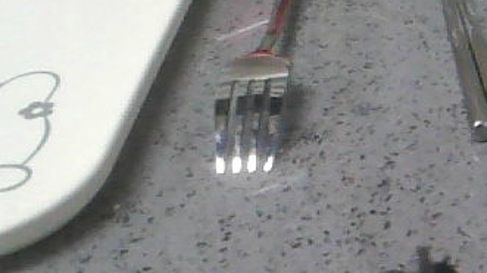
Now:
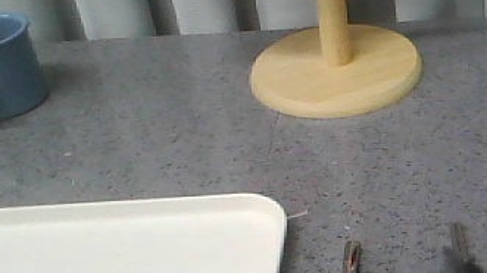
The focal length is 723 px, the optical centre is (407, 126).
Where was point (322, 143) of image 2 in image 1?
out of view
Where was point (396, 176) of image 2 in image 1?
out of view
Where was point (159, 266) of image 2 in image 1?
out of view
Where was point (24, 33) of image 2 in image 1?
out of view
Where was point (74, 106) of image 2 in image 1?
out of view
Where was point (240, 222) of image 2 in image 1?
out of view
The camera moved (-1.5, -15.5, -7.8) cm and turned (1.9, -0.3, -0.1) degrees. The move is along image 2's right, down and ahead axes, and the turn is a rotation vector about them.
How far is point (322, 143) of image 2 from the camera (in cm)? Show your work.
Same point in image 1: out of view, so can't triangulate
Depth ≈ 55.0 cm
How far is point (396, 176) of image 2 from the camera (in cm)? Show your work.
Same point in image 1: out of view, so can't triangulate
Depth ≈ 51.0 cm
